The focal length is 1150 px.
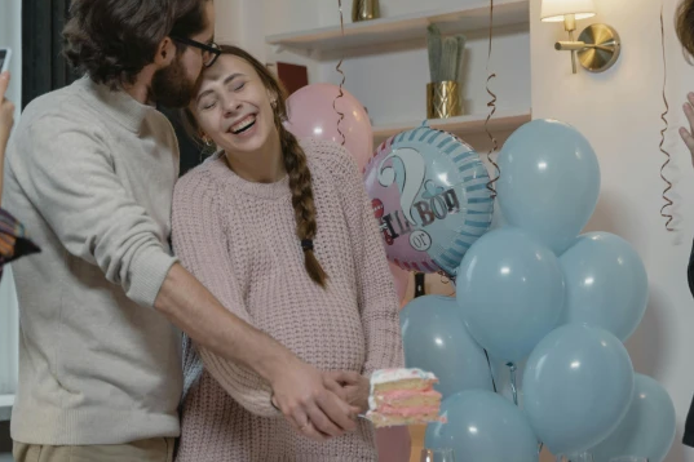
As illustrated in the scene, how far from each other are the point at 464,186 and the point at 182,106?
1.00m

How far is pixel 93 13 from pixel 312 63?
2.55 meters

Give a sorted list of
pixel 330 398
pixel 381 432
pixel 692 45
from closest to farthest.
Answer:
pixel 330 398
pixel 692 45
pixel 381 432

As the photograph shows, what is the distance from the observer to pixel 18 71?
3482 millimetres

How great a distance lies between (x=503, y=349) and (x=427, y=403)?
3.34 feet

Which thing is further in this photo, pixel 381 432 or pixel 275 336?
pixel 381 432

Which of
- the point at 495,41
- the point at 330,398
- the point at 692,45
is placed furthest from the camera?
the point at 495,41

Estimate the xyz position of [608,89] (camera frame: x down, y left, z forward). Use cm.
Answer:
(-43, -79, 346)

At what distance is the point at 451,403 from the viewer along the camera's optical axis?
2790mm

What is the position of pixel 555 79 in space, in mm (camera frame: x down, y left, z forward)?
(-471, -646, 3569)

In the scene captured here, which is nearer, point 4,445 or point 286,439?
point 286,439

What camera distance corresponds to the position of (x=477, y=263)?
9.15 feet

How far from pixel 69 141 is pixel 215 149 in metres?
0.68

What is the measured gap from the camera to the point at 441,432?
8.96 ft

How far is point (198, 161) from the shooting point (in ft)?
12.7

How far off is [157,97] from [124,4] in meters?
0.19

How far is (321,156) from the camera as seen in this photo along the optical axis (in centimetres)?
228

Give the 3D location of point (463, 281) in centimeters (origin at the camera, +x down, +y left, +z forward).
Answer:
(13, -29, 283)

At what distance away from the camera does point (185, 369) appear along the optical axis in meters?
2.12

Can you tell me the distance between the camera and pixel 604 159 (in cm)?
346

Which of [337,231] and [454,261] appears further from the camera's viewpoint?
[454,261]

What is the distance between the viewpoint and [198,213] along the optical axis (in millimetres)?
2059

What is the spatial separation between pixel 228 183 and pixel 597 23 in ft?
5.71
